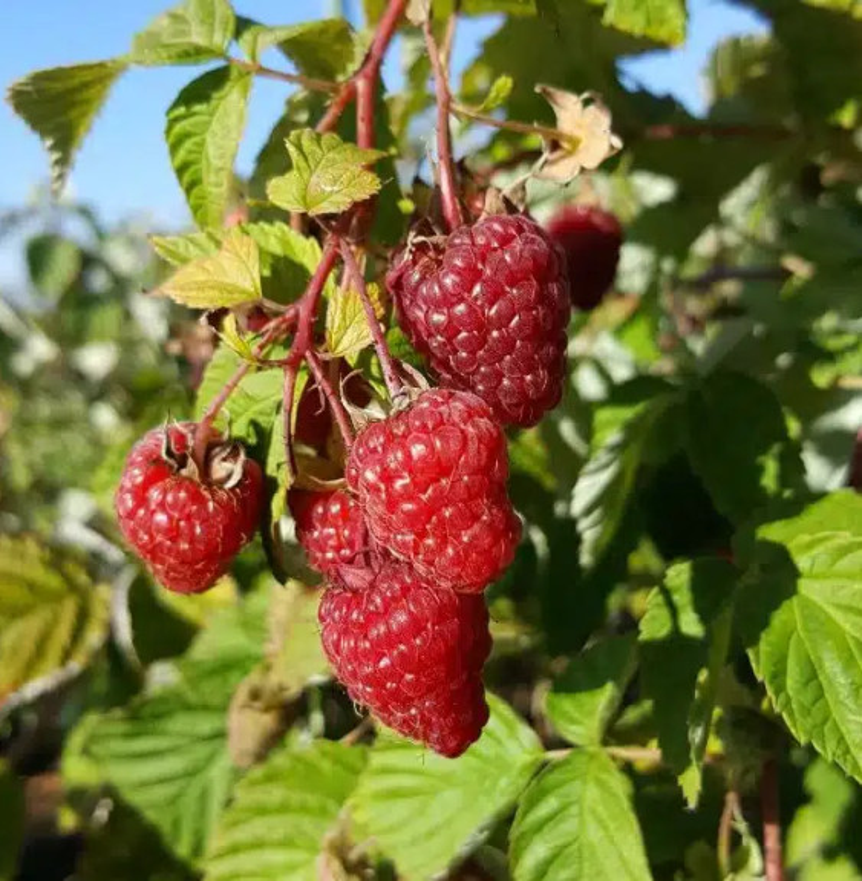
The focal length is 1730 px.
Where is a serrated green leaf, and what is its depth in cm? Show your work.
Pixel: (686, 661)
Edges: (686, 799), (695, 560)
Apparent size = sqrt((695 - 686)^2 + (799 - 560)^2) = 239 px
Physical size: about 3.6 cm
Depth = focal length * physical size / apparent size = 1730 * 3.6 / 239 = 26.1 cm
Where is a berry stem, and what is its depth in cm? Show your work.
Pixel: (444, 132)
Edges: (427, 19), (453, 229)
Apparent size = sqrt((453 - 427)^2 + (229 - 19)^2) = 212 px
Physical size: about 2.8 cm
Depth = focal length * physical size / apparent size = 1730 * 2.8 / 212 = 22.8 cm
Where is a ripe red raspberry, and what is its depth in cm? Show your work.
Pixel: (489, 313)
Edges: (447, 238), (544, 412)
Apparent size = sqrt((544 - 447)^2 + (412 - 238)^2) = 199 px
Physical size: about 2.5 cm
Depth = focal length * physical size / apparent size = 1730 * 2.5 / 199 = 21.7 cm
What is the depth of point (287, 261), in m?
0.240
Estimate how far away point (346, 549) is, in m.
0.227
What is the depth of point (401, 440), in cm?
20.5
